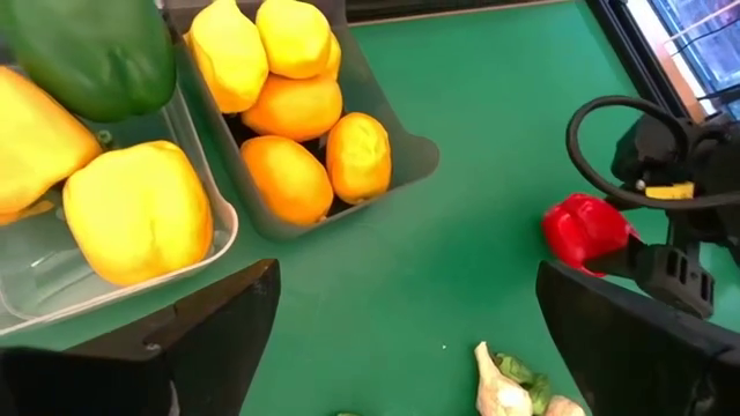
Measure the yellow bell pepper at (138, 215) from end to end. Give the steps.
Physical span ≈ 7.2 cm
Edge pixels: (117, 150), (159, 275)
Apparent span = √((159 - 117)² + (275 - 150)²) = 132 px
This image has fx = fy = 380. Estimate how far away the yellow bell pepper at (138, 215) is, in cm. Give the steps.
Distance = focal length × physical span / apparent span = 380 × 7.2 / 132 = 20.7 cm
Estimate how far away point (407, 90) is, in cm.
40.0
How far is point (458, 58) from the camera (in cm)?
44.6
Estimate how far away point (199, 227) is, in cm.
21.8
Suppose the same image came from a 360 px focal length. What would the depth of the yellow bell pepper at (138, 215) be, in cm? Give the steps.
Distance = focal length × physical span / apparent span = 360 × 7.2 / 132 = 19.6 cm
